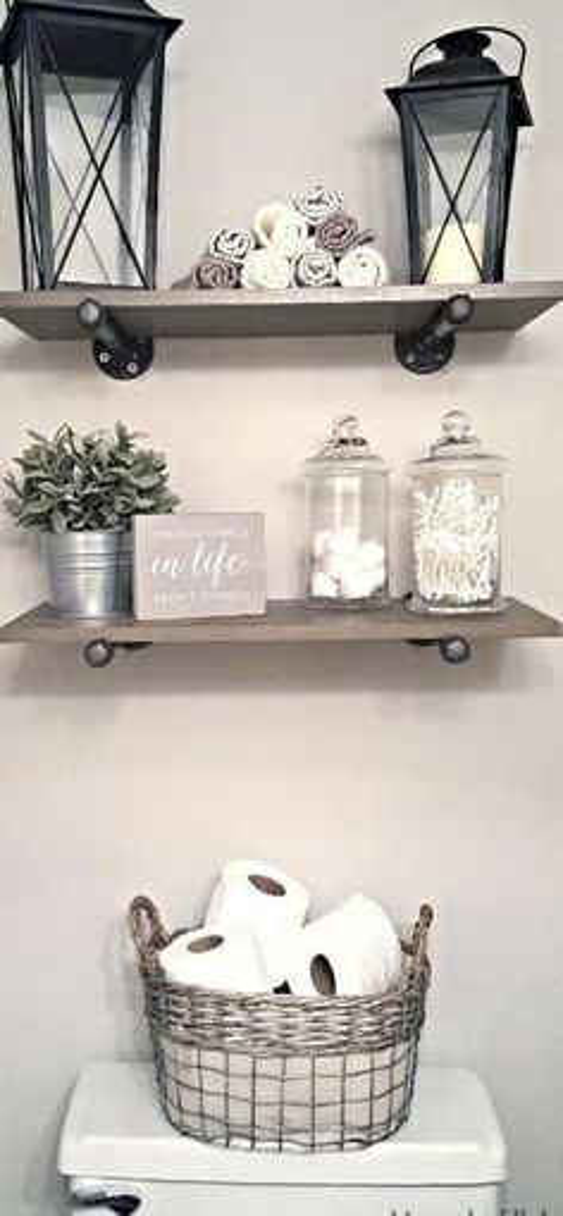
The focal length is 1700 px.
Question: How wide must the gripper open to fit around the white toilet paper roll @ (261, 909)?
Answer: Around 0.10 m.

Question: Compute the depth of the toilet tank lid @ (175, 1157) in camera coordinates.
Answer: Around 1.80 m.

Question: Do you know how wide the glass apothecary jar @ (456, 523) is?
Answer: Around 0.09 m.

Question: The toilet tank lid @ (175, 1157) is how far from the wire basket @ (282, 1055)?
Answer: Around 0.17 m.

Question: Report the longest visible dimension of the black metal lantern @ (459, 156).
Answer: Around 0.26 m.

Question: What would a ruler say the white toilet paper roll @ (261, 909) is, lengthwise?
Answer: Around 0.14 m.

